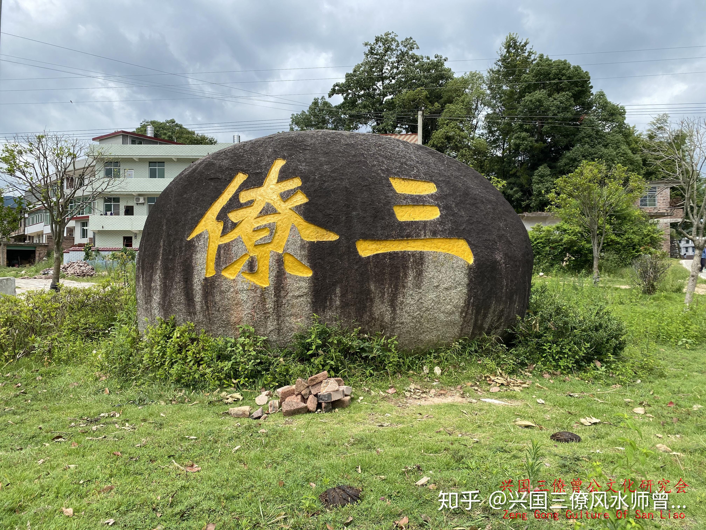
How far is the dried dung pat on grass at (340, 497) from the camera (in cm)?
285.4
